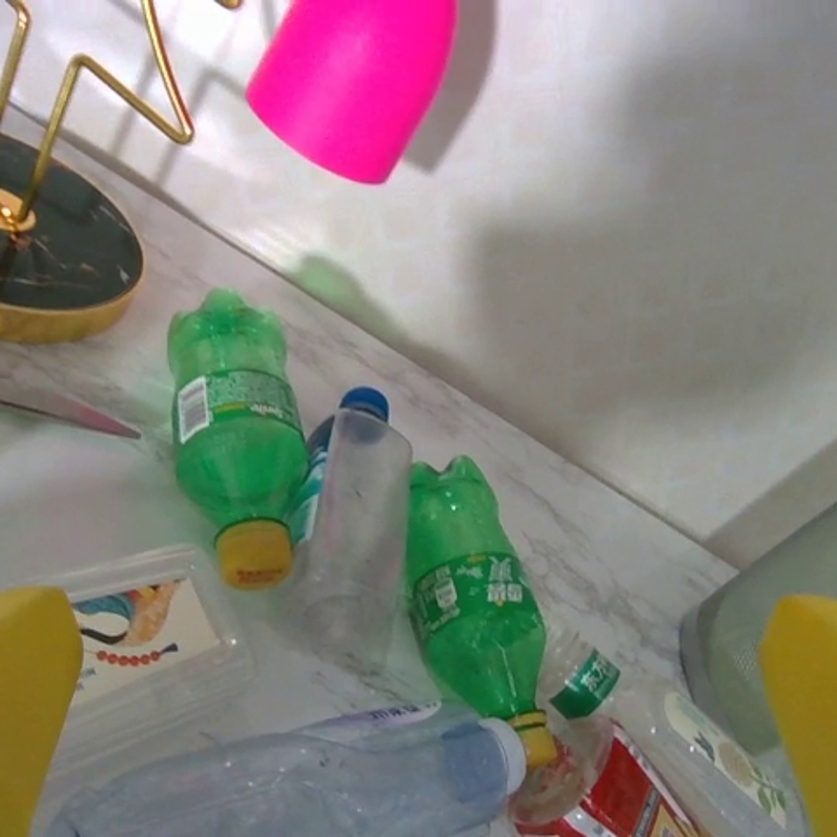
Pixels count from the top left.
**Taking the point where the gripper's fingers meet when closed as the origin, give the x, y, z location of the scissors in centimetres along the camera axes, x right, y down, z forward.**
(-18.1, -4.0, 20.5)

